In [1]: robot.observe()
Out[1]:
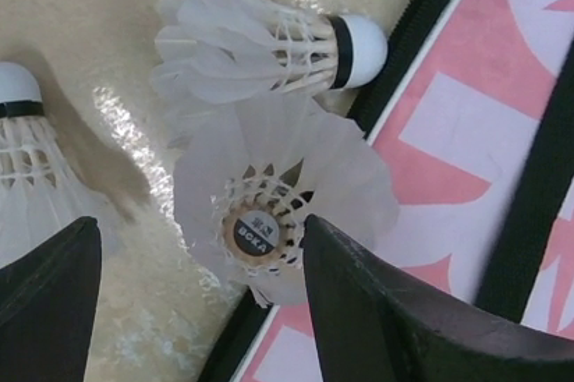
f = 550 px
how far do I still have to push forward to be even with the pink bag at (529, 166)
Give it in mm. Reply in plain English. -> 43 mm forward.
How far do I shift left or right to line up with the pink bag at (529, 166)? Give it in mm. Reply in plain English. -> I'd say 119 mm right.
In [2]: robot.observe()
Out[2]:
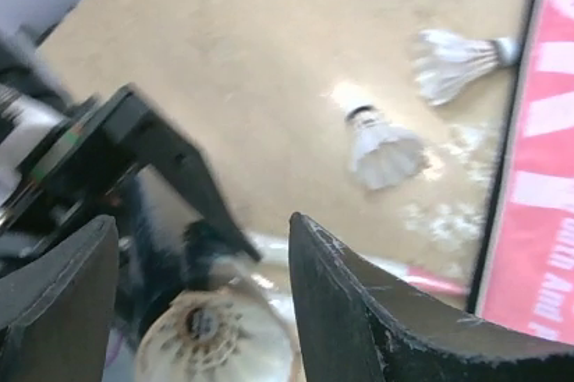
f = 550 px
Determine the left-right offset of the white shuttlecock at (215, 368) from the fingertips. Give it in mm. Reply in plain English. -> 5 mm right or so.
